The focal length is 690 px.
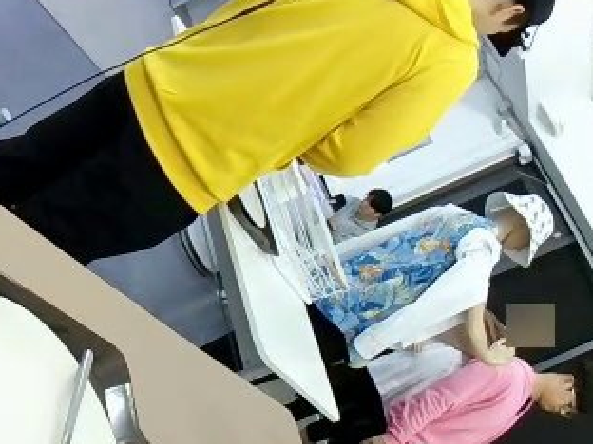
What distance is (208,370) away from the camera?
3.228 ft

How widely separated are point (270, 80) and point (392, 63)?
0.218 m

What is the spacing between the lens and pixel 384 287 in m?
2.443

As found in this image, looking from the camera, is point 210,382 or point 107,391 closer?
point 107,391

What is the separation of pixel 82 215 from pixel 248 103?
39.4 centimetres

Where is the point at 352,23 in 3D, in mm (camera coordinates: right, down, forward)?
(101, -354, 1196)

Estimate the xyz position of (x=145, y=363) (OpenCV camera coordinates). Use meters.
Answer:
(-0.178, 0.166, 0.790)

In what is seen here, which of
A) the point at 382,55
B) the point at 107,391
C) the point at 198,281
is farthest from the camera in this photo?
the point at 198,281

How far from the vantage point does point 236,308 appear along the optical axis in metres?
1.464

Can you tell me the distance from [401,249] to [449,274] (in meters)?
0.233

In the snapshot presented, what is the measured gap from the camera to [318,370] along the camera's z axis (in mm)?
1775

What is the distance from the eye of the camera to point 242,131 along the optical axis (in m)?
1.251

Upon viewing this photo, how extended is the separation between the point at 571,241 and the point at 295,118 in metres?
3.168

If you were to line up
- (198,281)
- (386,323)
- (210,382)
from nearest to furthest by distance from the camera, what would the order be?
1. (210,382)
2. (386,323)
3. (198,281)

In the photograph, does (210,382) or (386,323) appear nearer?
(210,382)

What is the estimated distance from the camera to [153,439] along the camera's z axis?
2.382 ft

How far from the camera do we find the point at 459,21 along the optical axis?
1.203m

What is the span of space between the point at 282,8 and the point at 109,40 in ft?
9.504

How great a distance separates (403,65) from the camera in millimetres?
1210

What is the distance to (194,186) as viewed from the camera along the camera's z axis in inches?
50.75

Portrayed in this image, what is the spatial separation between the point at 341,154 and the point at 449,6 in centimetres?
34.6

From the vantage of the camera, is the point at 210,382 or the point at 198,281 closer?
the point at 210,382

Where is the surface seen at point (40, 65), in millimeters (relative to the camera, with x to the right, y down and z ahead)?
(-1130, -719, 2898)
